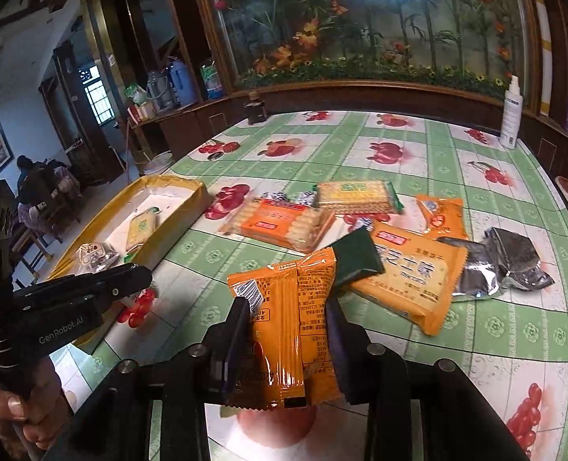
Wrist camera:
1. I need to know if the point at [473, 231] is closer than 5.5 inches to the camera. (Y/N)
N
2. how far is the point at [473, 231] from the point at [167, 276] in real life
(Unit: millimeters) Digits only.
366
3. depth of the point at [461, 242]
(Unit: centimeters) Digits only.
18.4
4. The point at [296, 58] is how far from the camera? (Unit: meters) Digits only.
1.089
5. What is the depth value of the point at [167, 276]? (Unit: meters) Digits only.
0.266
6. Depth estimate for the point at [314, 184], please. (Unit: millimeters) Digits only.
345
